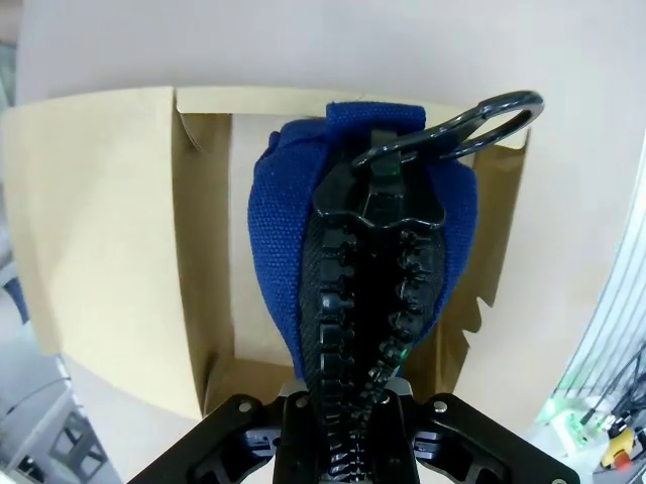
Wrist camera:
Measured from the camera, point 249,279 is 30.3 cm away.
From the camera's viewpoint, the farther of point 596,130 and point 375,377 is point 596,130.
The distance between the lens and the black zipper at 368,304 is 9.3 cm.
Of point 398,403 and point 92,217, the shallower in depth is point 398,403.
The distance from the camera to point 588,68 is 20.5 cm.
